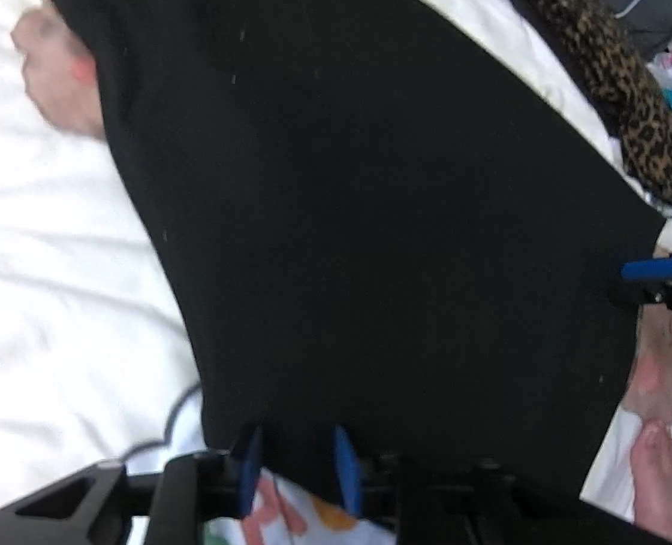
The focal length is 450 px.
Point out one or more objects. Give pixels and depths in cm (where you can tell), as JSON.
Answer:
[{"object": "leopard-print garment", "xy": [620, 82], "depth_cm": 34.5}, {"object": "black garment", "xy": [350, 195]}]

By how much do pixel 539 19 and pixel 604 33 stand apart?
0.237 feet

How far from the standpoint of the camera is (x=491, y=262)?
0.785ft

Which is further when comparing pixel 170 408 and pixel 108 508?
pixel 170 408

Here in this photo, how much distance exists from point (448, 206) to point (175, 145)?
14.4 cm

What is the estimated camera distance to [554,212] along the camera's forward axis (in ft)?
0.855

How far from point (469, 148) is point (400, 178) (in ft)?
0.174

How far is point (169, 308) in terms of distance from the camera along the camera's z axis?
214 mm

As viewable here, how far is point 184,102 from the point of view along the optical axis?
0.203 metres

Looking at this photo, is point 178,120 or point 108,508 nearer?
point 108,508

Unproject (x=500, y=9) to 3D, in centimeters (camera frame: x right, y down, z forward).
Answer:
(17.8, -28.2, 39.1)

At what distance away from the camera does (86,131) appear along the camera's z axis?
231mm

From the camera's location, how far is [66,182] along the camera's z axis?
217mm

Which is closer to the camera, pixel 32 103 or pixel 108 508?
pixel 108 508

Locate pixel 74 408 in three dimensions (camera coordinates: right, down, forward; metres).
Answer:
(-0.126, 0.063, 0.182)

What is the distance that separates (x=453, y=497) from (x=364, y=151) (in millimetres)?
180

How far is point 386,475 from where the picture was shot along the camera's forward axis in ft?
0.325

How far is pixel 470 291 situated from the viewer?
0.760ft
